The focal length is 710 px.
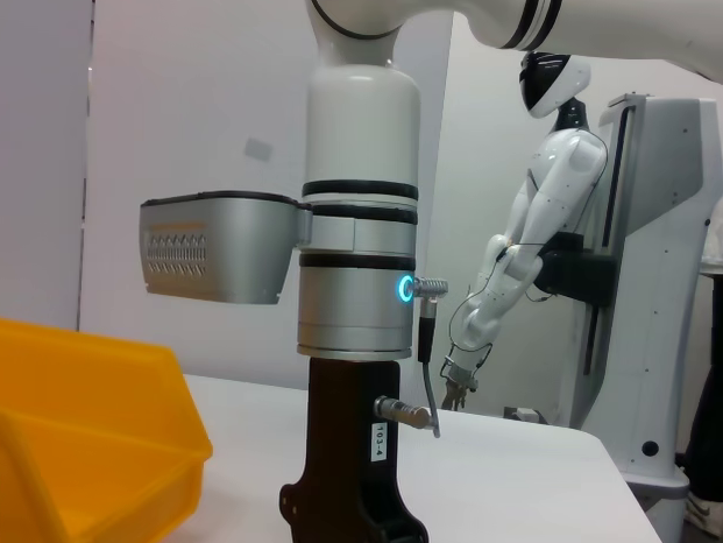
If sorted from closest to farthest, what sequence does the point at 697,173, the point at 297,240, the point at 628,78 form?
the point at 297,240 → the point at 697,173 → the point at 628,78

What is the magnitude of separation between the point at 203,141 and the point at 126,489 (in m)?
0.46

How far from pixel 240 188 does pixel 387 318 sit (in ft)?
1.67

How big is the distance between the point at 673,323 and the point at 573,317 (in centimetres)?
27.2

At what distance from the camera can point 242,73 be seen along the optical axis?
2.623ft

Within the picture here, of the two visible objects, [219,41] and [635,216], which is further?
[635,216]

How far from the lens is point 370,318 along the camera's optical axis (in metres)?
0.34

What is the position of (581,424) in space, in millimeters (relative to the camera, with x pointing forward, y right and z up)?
(2046, 627, -437)

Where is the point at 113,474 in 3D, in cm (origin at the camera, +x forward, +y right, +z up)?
(45.9, -16.0, -13.1)

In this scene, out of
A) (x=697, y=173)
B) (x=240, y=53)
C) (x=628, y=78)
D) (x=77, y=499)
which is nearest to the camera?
(x=77, y=499)

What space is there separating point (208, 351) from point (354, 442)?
1.750 feet

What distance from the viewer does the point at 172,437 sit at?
454mm

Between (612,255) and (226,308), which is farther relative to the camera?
(612,255)

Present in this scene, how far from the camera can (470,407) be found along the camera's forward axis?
2.62 meters

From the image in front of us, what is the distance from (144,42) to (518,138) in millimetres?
1886

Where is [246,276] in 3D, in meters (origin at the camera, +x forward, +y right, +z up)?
(0.311, -0.051, -0.002)

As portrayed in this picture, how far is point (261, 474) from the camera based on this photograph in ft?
1.85

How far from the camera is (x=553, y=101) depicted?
2.04 meters

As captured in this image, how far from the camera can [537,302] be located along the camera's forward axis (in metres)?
2.42

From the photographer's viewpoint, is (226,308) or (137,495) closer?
(137,495)

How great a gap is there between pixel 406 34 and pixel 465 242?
1.83 meters

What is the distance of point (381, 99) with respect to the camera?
1.157 feet

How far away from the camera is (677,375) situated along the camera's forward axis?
1964 mm
